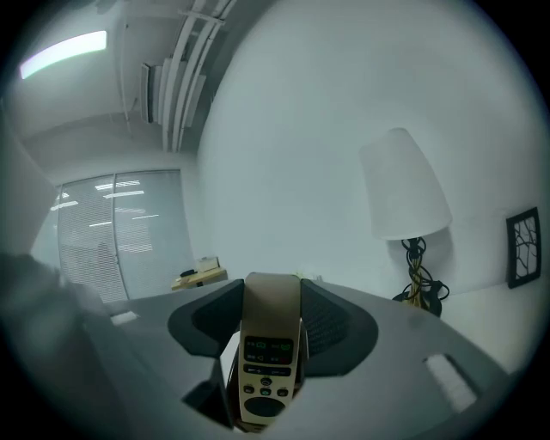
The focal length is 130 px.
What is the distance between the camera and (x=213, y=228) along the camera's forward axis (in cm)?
145.2

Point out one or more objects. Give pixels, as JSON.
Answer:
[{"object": "beige remote control", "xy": [271, 360]}]

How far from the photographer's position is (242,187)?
2.595ft

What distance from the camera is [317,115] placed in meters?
0.353

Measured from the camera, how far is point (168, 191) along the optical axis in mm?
1661

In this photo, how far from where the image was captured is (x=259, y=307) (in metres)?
0.087

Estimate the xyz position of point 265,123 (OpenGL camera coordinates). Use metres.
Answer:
(-0.039, 0.456, -0.544)

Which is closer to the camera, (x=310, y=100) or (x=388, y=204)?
(x=388, y=204)

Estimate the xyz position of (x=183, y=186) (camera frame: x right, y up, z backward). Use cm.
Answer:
(-145.1, 49.6, -180.6)

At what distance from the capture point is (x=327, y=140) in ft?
1.146

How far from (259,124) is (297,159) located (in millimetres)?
346

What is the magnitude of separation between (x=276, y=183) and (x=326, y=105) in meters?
0.351

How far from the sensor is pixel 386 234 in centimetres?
17.9

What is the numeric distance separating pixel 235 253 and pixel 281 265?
0.564m

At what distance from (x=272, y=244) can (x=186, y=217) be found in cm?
173.1

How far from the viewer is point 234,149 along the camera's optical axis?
0.824 meters

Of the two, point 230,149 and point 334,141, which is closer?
point 334,141

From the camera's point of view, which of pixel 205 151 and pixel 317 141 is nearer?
pixel 317 141
